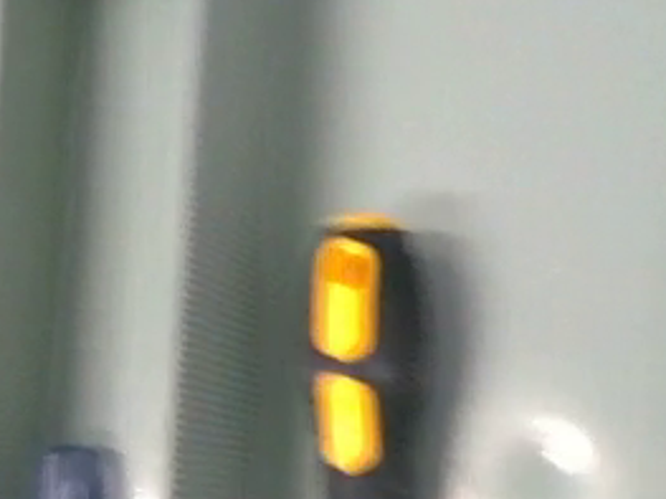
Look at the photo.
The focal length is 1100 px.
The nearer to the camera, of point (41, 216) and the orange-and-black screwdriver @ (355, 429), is the orange-and-black screwdriver @ (355, 429).
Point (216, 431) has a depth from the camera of 27.3 cm.
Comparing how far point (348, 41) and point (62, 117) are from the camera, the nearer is point (348, 41).
